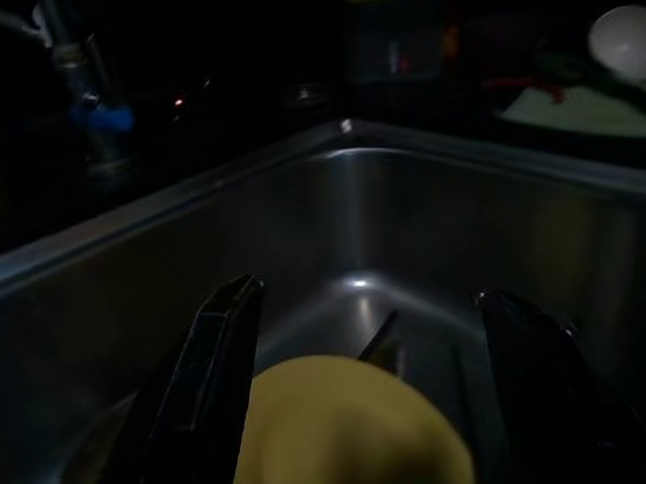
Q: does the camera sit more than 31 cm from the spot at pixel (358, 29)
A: yes
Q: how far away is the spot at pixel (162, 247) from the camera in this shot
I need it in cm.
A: It's 42.4 cm away.
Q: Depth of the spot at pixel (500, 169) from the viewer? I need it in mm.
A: The camera is 428 mm from the spot at pixel (500, 169).
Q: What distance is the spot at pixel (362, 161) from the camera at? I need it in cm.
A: Roughly 52.4 cm from the viewpoint.
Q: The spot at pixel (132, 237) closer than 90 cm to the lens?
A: yes
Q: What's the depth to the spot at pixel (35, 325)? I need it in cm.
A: It's roughly 36.7 cm from the lens.
